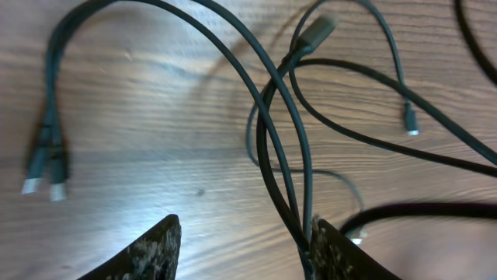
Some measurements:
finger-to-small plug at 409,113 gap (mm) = 287
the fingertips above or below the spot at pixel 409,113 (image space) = below
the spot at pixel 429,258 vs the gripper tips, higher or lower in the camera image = lower
